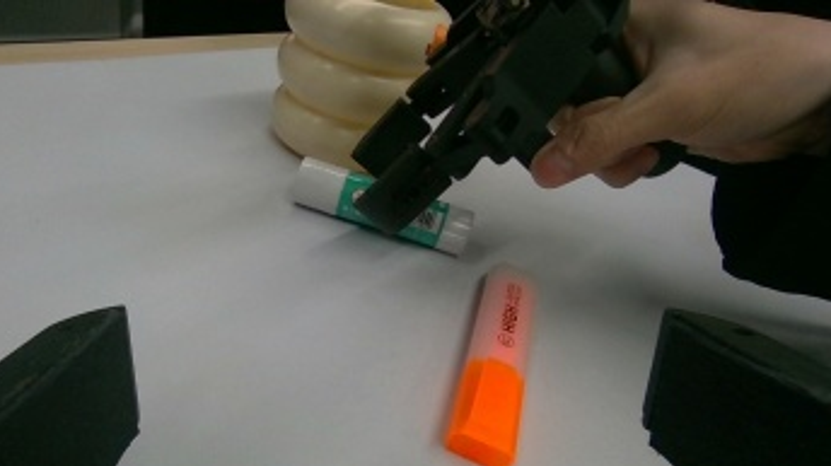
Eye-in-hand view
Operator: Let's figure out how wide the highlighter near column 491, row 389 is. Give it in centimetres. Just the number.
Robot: 2.3
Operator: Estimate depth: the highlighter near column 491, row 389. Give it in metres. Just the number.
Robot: 0.200
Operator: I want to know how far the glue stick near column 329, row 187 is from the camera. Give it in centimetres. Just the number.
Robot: 28.2
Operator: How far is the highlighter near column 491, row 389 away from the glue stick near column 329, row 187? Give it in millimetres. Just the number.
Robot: 140
